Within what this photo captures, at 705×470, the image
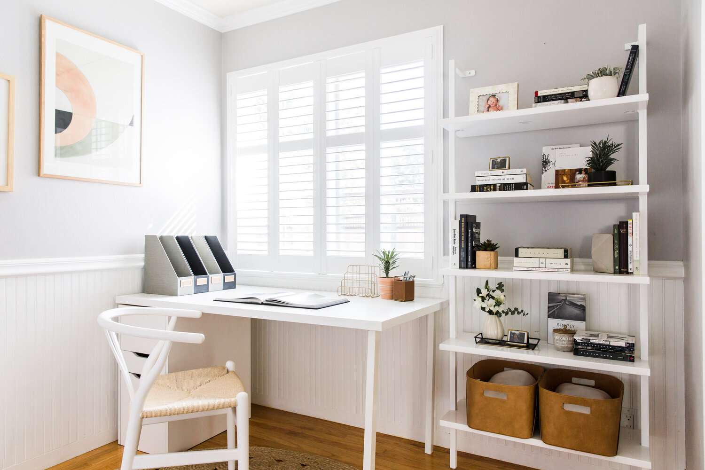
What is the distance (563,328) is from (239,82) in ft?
7.88

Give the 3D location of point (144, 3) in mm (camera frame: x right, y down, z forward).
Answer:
(-1166, -1300, 2619)

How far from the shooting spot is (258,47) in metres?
2.98

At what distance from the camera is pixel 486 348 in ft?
6.59

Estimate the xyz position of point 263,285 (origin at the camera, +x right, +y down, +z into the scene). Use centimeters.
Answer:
(-56, 31, 293)

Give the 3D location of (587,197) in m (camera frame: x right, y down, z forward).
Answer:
(1.01, -0.16, 2.00)

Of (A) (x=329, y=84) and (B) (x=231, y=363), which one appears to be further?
(A) (x=329, y=84)

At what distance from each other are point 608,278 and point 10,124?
253 centimetres

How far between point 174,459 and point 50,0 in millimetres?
2107

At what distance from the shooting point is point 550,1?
2131 millimetres

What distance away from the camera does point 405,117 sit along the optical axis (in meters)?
2.46

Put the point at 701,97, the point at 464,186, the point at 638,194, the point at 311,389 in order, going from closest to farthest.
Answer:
1. the point at 701,97
2. the point at 638,194
3. the point at 464,186
4. the point at 311,389

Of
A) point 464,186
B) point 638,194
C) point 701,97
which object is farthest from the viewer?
point 464,186

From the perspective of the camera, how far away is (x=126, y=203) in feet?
8.21

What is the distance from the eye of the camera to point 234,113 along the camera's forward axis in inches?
121

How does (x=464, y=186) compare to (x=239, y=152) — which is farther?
(x=239, y=152)

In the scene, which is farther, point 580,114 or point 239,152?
point 239,152

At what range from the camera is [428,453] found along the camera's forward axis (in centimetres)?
230

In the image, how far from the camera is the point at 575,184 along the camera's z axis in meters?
1.88

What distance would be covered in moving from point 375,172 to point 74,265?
5.17ft

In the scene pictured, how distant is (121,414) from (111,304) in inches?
22.2

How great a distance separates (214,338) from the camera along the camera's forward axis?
2.53 m

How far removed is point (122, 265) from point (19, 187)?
0.61 meters
